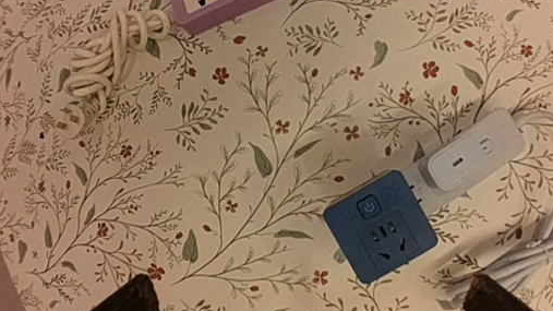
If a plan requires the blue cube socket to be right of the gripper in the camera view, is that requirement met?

yes

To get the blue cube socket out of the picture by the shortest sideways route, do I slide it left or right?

right

